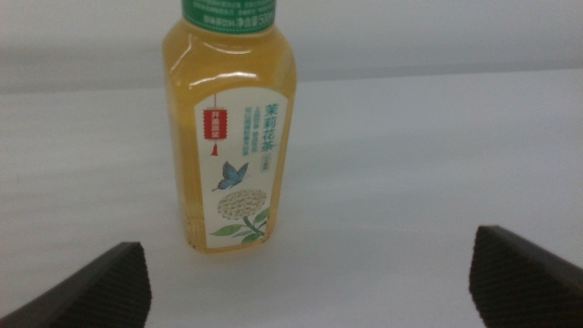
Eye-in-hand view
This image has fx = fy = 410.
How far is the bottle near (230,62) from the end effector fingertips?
9.8 centimeters
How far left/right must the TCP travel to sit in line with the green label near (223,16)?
3.2 centimeters left
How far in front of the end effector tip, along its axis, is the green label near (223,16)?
7.8 centimeters
